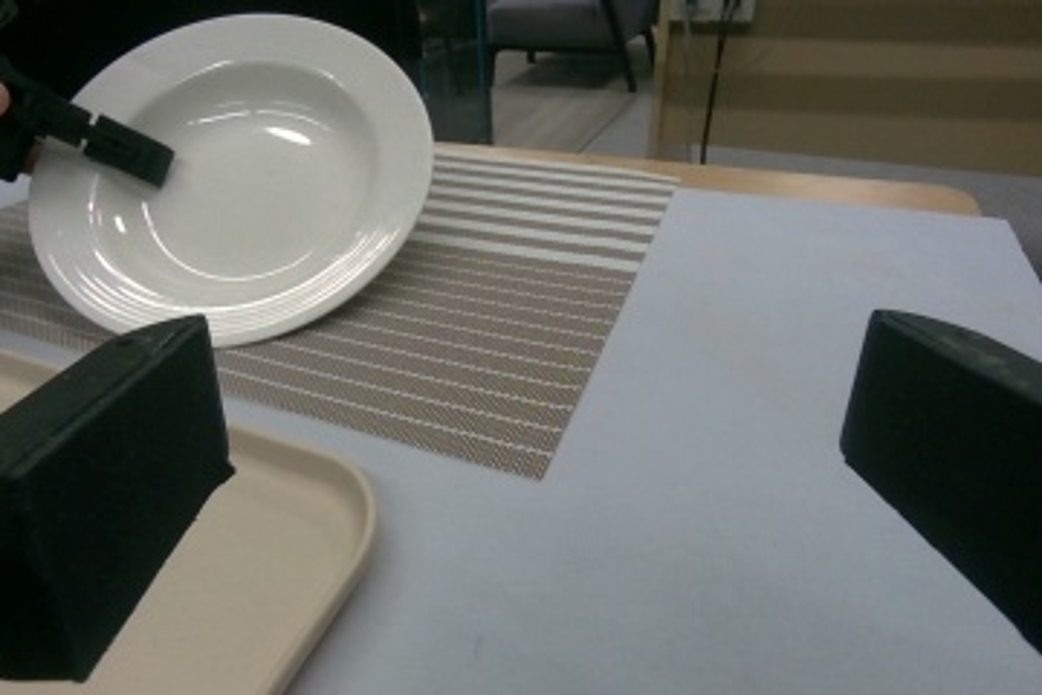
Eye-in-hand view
Does a 100 mm opening suffice to grasp the plate across its width?
a) Yes
b) No
b) No

